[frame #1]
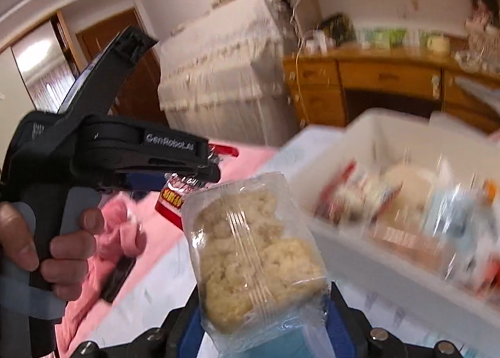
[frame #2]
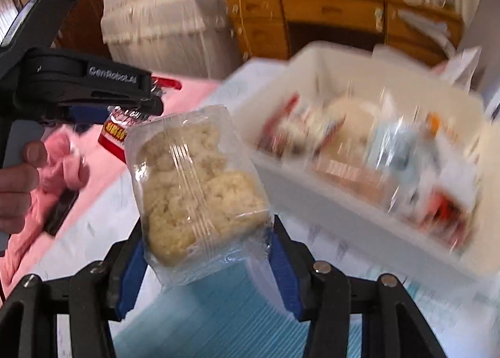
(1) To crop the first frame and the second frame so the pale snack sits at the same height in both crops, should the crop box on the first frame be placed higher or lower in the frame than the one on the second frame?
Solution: lower
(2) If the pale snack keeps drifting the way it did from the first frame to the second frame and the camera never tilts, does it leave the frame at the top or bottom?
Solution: top
